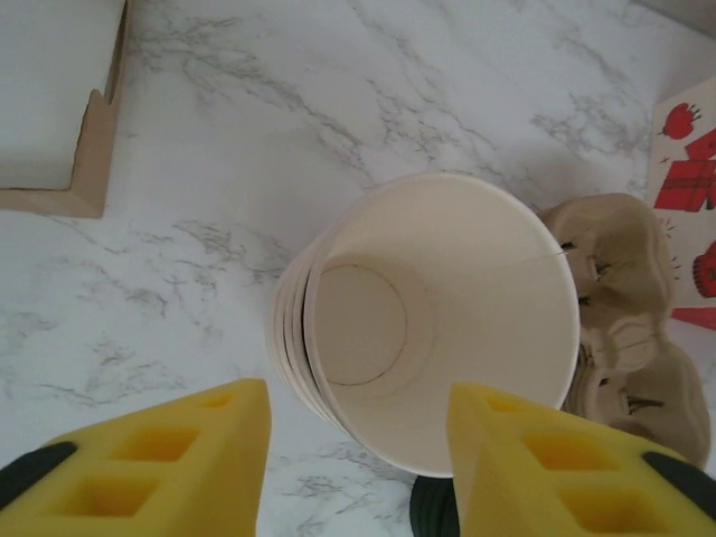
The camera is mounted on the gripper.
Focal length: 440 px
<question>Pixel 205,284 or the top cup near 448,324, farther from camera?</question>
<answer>pixel 205,284</answer>
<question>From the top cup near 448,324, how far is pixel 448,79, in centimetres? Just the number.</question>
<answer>25.2</answer>
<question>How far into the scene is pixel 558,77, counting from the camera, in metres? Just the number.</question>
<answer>0.404</answer>
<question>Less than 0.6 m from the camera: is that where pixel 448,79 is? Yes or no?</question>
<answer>Yes</answer>
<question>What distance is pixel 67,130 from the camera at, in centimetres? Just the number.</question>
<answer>25.8</answer>
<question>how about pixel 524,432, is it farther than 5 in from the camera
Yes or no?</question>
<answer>No</answer>
